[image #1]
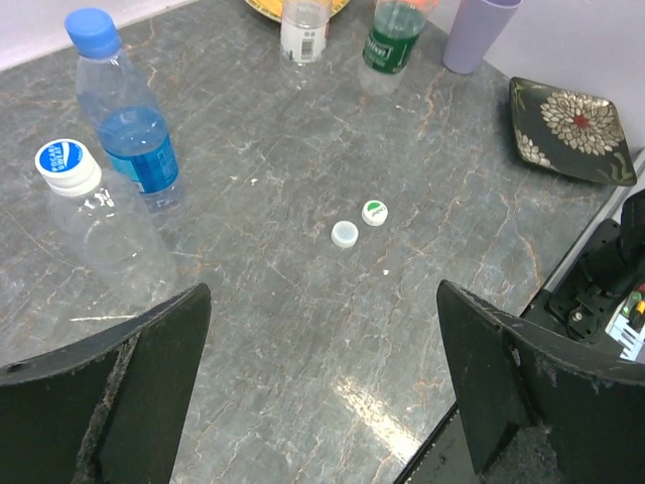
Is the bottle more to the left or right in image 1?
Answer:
left
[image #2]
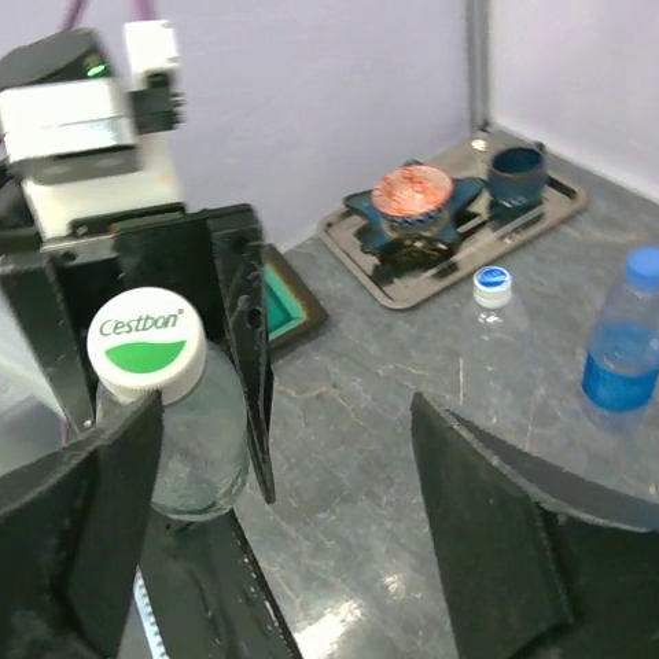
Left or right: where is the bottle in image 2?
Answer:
right
